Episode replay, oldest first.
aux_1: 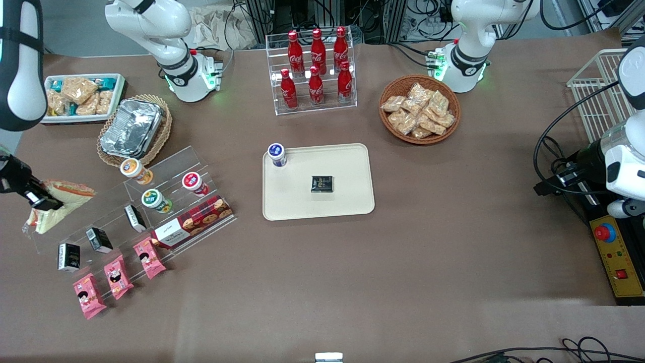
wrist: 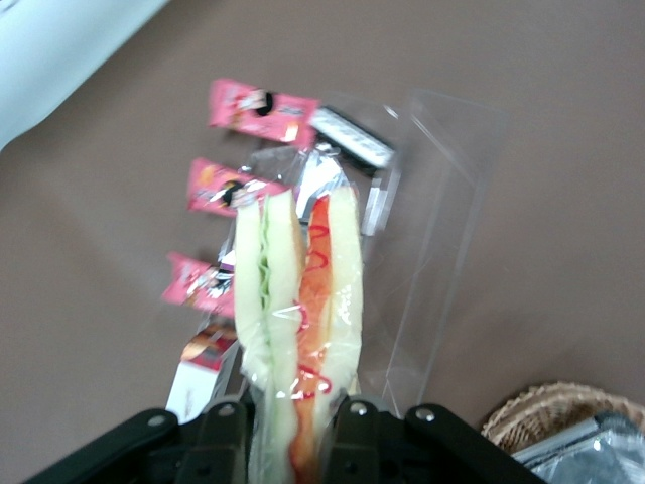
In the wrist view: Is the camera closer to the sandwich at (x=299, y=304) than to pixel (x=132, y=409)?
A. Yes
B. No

A. Yes

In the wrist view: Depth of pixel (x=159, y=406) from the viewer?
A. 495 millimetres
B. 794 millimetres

A. 495 millimetres

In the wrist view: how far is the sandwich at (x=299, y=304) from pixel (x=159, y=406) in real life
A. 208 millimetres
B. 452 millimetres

B. 452 millimetres

